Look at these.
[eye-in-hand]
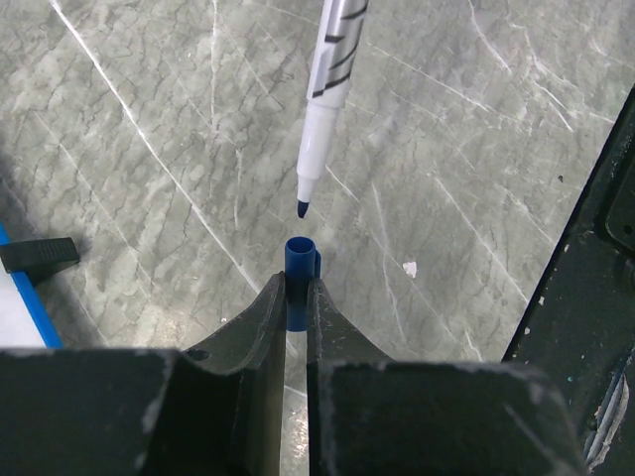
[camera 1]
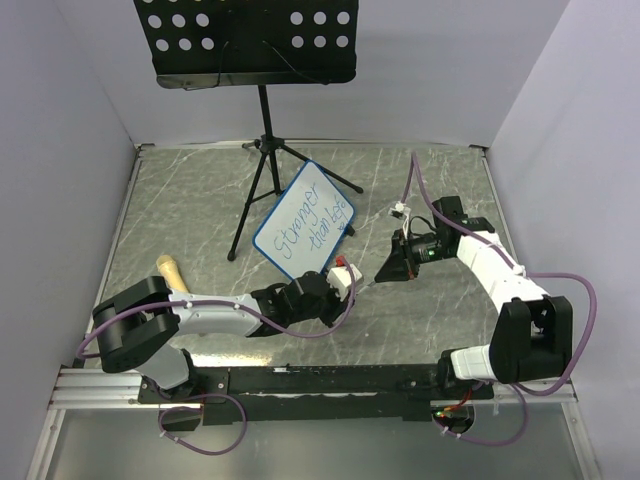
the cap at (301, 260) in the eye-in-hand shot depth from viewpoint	138 millimeters.
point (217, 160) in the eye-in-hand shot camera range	222 millimeters.
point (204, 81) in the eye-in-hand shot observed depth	229 millimeters.
